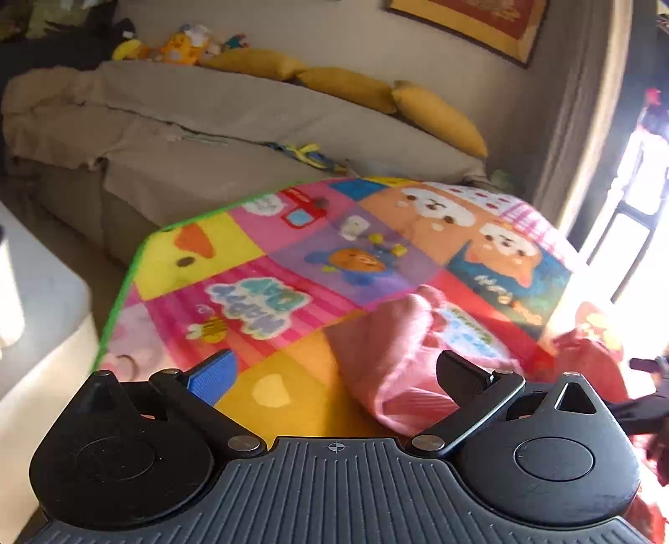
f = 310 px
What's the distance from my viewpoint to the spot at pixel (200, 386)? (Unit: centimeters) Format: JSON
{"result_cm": 10.2}
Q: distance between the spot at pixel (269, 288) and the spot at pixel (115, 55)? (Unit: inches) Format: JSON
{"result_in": 79.8}
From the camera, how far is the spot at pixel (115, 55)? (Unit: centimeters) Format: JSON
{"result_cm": 116.5}
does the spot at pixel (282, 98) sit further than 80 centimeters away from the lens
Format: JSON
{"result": true}
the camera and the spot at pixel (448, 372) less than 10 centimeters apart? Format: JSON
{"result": false}
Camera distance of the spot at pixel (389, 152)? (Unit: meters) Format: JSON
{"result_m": 1.064}
